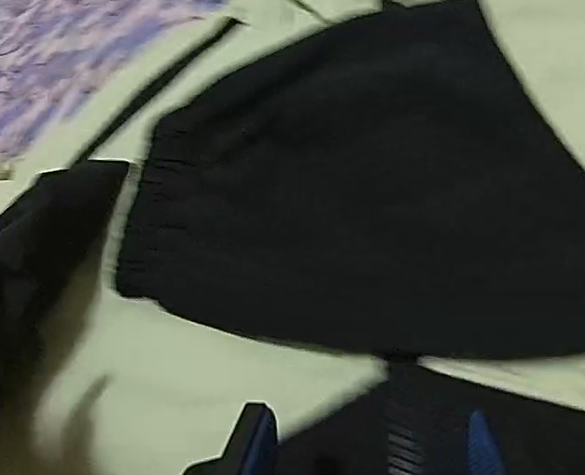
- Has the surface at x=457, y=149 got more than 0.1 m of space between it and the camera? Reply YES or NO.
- YES
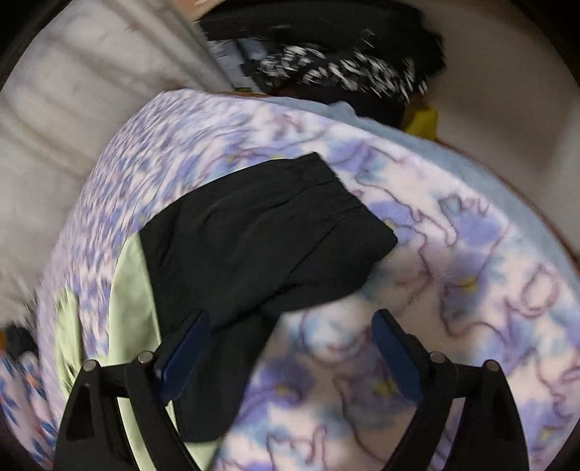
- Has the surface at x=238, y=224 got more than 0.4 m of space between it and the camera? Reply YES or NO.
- NO
